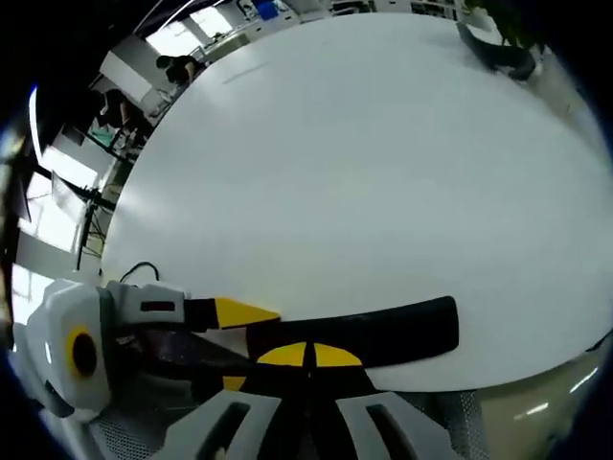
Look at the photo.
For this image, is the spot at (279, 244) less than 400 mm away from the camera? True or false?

true

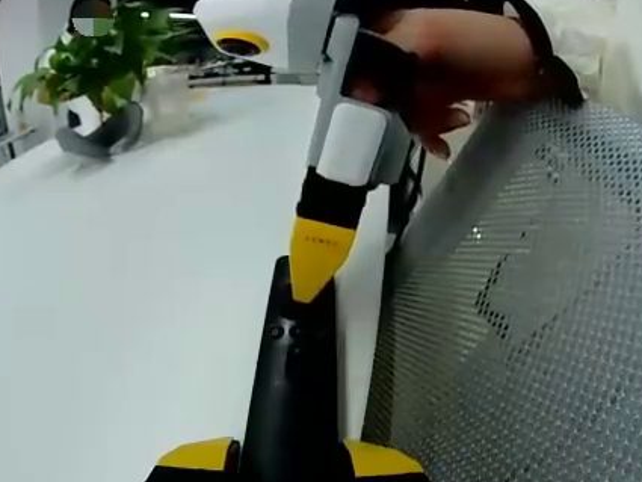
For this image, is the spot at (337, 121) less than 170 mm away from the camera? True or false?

true

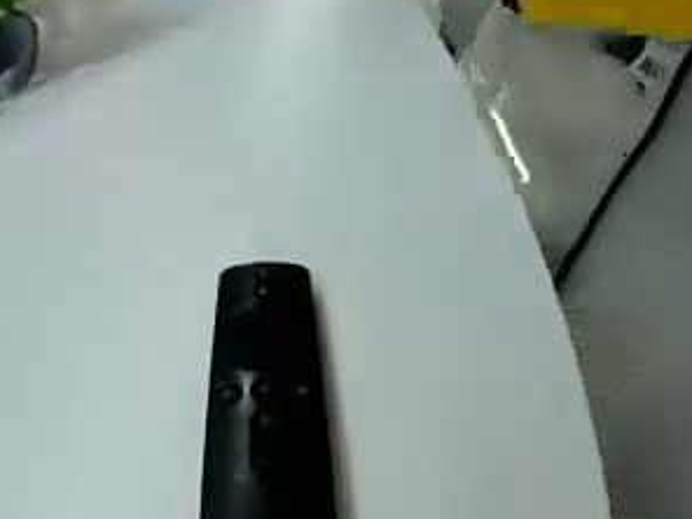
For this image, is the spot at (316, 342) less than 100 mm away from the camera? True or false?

false

